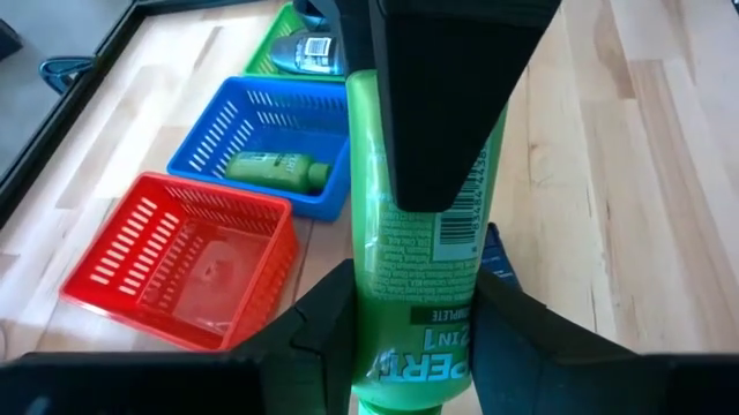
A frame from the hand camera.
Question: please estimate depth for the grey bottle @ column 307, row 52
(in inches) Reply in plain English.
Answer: Maybe 12.9 inches.

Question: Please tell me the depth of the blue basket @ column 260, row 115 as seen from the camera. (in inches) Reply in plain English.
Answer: It's 15.1 inches away.

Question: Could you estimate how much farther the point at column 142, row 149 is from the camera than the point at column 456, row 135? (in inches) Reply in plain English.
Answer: 13.8 inches farther.

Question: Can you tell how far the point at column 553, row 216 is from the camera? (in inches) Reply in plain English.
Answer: The depth is 11.1 inches.

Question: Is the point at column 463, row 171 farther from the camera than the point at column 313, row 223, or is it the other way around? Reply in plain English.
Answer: The point at column 313, row 223 is farther.

